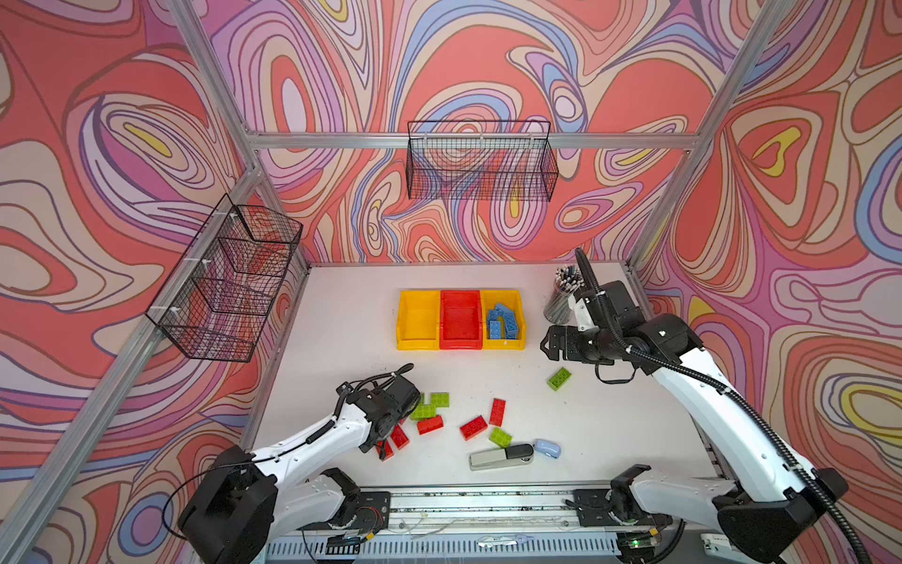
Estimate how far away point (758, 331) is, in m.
0.755
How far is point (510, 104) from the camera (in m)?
0.897
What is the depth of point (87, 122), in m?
0.532
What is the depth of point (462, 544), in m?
0.708
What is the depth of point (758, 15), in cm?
74.2
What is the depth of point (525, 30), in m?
0.784
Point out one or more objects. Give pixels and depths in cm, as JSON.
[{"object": "mesh cup of pencils", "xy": [568, 280], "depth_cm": 95.3}, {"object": "grey black stapler", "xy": [514, 454], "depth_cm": 78.4}, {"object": "red plastic bin", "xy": [461, 315], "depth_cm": 108.0}]
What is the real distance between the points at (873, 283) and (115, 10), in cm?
132.6
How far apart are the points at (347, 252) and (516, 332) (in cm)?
67.2
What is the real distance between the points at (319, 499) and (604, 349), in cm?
54.1
